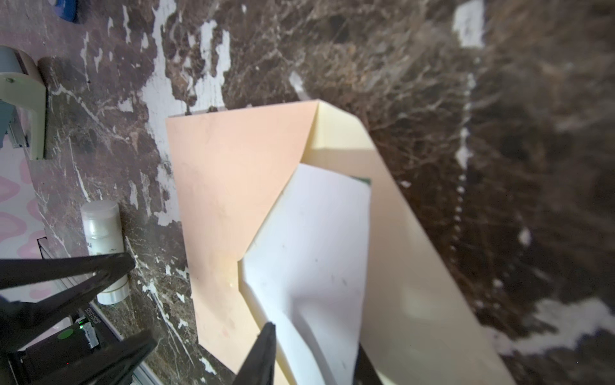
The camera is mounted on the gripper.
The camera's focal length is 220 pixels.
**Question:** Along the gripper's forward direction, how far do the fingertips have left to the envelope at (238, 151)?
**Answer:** Roughly 42 mm.

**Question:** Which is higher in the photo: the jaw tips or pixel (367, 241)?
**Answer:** Pixel (367, 241) is higher in the photo.

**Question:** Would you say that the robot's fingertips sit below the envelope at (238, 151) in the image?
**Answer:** Yes.

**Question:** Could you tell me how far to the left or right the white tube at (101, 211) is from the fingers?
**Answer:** Probably 178 mm to the left.

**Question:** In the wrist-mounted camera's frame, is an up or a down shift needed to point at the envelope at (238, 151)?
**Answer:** It's up.

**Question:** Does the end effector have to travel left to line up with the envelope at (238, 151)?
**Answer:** Yes.

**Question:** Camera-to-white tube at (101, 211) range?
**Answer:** I'd estimate 189 mm.

